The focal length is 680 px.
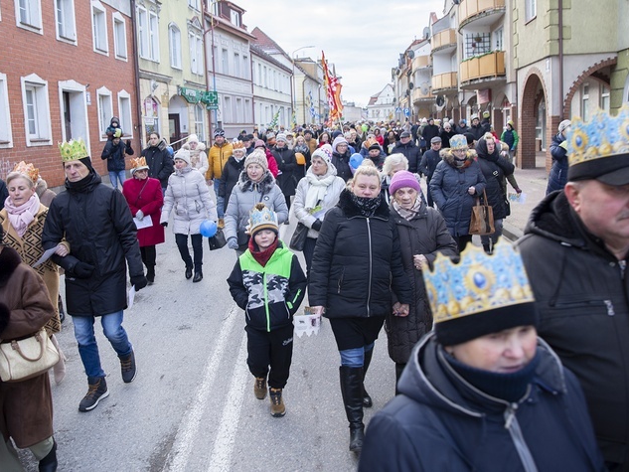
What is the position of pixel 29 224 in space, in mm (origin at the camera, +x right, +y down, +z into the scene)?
(-2670, -111, 6436)

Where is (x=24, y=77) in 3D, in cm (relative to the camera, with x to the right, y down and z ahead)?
(-749, -410, 1774)

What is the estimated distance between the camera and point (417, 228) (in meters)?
4.98

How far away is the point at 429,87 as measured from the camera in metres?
64.0

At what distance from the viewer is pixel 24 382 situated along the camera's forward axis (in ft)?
13.6

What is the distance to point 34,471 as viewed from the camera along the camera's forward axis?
4.42m

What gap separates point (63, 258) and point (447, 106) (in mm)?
52405

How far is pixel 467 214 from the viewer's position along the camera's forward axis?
27.8 feet

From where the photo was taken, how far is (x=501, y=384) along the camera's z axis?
188 centimetres

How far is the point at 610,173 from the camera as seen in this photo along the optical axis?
232 cm

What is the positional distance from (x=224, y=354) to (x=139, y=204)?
3.42 m

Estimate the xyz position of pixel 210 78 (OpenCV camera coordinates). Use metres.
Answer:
(-6.23, -9.37, 40.94)

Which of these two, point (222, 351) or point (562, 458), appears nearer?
point (562, 458)

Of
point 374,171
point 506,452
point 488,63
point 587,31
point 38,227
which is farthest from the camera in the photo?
point 488,63

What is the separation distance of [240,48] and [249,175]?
139ft

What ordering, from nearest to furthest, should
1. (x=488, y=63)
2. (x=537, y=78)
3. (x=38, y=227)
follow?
(x=38, y=227) < (x=537, y=78) < (x=488, y=63)

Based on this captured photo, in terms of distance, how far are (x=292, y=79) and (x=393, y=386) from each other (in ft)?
205

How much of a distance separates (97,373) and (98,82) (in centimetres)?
1970

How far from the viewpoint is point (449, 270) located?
6.49 feet

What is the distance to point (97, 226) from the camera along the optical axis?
215 inches

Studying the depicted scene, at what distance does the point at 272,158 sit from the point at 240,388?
7.65m

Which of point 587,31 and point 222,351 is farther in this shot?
point 587,31

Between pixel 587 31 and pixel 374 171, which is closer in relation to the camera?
pixel 374 171
